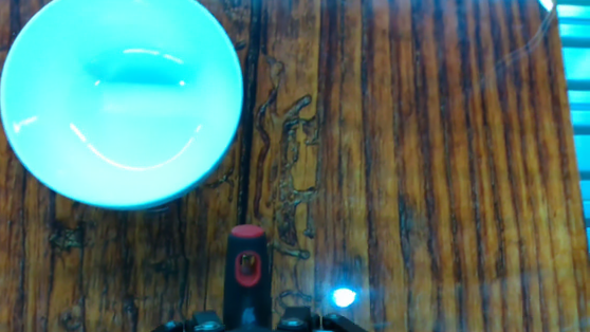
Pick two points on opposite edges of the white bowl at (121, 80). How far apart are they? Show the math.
Physical size ~ 15.5 cm
Edge pixels: (0, 102), (241, 102)
Size in the image = 241 - 0 = 241 px
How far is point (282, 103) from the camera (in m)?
0.395
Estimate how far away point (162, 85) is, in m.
0.375
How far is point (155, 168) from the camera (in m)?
0.362
